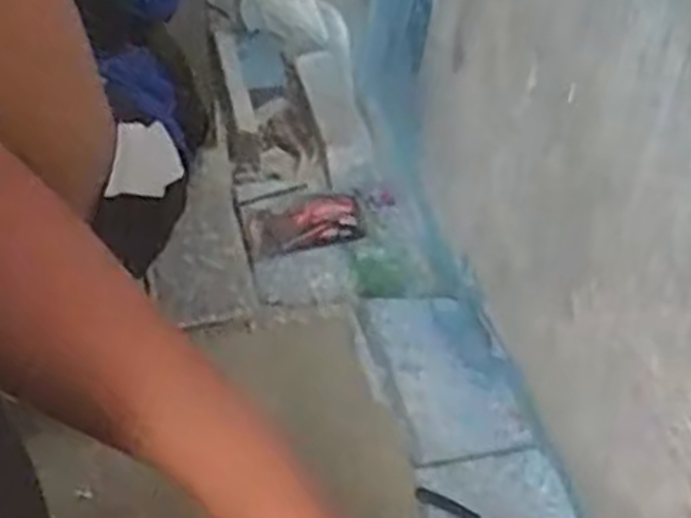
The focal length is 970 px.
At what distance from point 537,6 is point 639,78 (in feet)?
0.573

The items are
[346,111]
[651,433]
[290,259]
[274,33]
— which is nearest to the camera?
[651,433]

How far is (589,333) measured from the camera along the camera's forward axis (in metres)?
0.742

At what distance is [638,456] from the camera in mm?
685

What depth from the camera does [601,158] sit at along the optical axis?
0.689m

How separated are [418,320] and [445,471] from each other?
0.184m

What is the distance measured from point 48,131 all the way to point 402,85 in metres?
0.618

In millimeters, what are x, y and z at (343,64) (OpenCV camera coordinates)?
(-3, -252, 1251)

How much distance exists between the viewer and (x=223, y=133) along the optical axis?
1.206 meters

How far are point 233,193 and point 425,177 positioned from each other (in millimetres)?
254

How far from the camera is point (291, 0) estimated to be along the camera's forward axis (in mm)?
1293

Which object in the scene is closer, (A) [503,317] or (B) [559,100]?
(B) [559,100]

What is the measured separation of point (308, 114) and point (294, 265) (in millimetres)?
262

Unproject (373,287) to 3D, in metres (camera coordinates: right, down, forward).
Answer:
(0.031, 0.031, 1.074)

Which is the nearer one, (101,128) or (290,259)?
(101,128)

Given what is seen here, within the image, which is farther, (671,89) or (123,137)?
(123,137)

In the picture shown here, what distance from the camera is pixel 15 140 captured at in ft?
1.681

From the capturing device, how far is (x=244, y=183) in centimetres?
123.8

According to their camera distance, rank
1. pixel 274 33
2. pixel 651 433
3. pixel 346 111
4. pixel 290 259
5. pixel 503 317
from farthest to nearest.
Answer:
pixel 274 33 > pixel 346 111 > pixel 290 259 > pixel 503 317 > pixel 651 433

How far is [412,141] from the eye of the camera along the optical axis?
109.2 centimetres

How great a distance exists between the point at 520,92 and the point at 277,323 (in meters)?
0.333

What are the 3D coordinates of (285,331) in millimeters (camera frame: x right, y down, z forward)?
(-59, 72, 956)

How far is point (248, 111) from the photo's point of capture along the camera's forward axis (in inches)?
50.10
